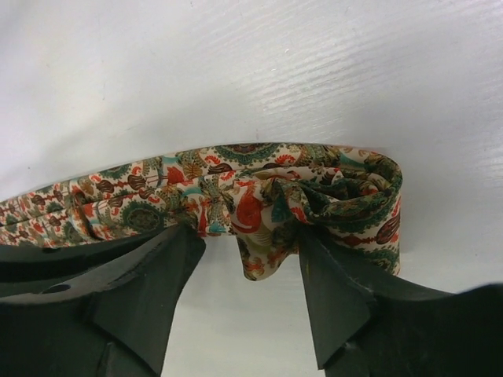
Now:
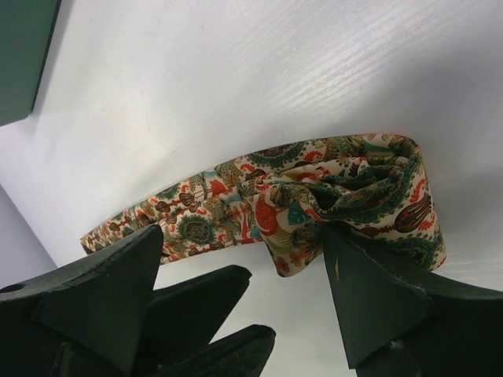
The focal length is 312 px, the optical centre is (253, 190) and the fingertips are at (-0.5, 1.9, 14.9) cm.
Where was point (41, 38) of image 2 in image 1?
out of view
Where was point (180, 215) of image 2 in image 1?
[127, 199]
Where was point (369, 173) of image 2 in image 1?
[343, 184]
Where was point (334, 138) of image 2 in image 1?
[309, 145]
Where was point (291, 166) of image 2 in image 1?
[260, 166]
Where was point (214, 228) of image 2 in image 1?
[167, 218]
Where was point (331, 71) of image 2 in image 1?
[319, 79]
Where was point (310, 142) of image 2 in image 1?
[285, 145]
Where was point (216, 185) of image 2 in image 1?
[174, 173]
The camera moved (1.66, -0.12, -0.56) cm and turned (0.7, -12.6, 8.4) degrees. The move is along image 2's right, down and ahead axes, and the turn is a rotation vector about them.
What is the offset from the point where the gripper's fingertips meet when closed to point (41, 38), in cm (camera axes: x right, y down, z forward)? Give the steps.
Match in image 1: out of view, so can't triangulate
Depth by eye: about 24.3 cm
Right of the camera: about -16.8 cm
Down from the camera: about -12.1 cm
Offset = (right, down, depth) - fingertips = (-16.8, -12.1, 24.3) - (-0.5, 1.9, 14.9) = (-16.3, -14.0, 9.4) cm
If I closed now, would that point be between the fingertips? no
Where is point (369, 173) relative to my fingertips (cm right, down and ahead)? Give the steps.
Match in image 1: (343, 184)
Lens distortion: small
Corrected for the turn = (343, 184) rotated by (-0.7, 12.6, -8.4) degrees = (422, 168)
Parallax in x = 422 - 369 = 53 px
Pixels from centre = 422 - 253 = 169 px
Depth = (focal length * move right - pixels from centre * move ahead) / parallax = (312 * 1.66 - 169 * (-0.56)) / 53 = (517.92 - (-94.64)) / 53 = 612.56 / 53 = 11.6 cm
Right of the camera = (x - centre x) * depth / focal length = (369 - 253) * 11.6 / 312 = 4.3 cm
Down from the camera = (y - centre y) * depth / focal length = (173 - 190) * 11.6 / 312 = -0.6 cm
Offset = (right, down, depth) - fingertips = (4.3, -0.6, 11.6) - (-0.5, 1.9, 14.9) = (4.8, -2.5, -3.3) cm
If I closed now, would that point be between the fingertips? no
